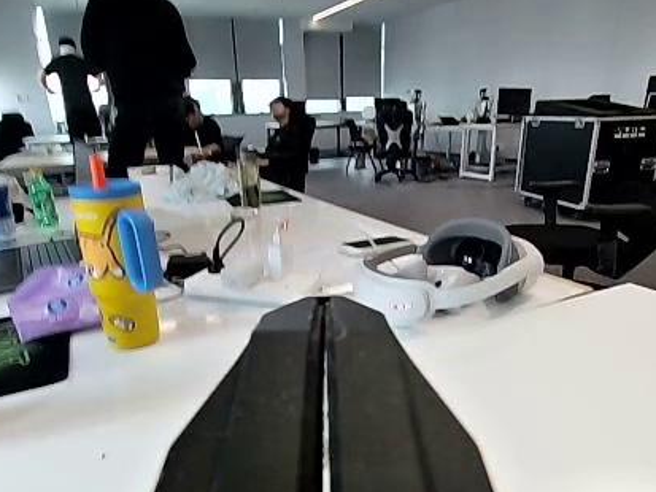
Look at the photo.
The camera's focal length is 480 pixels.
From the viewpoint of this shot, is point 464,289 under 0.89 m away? Yes
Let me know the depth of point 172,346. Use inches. Approximately 24.5 in
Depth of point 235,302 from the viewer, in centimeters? Approximately 76.2 cm
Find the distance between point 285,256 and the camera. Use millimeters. Approximately 788 mm
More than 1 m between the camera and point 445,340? No
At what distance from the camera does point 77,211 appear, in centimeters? Approximately 58.7 cm
